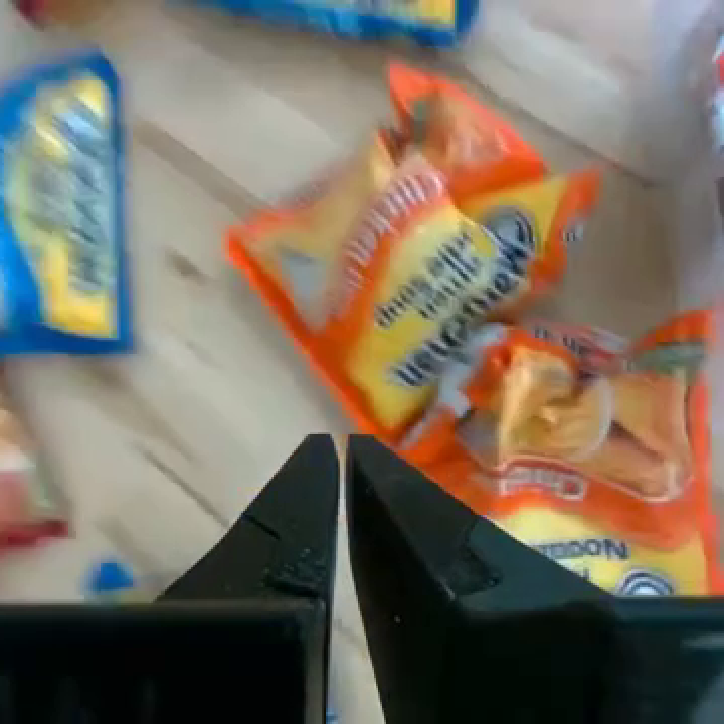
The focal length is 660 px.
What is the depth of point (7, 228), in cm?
30.9
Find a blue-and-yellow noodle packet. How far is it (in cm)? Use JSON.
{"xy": [5, 272], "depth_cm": 30.6}
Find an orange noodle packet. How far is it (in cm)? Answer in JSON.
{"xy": [407, 252], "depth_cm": 24.6}
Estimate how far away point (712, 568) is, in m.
0.241
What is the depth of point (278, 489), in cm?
8.3
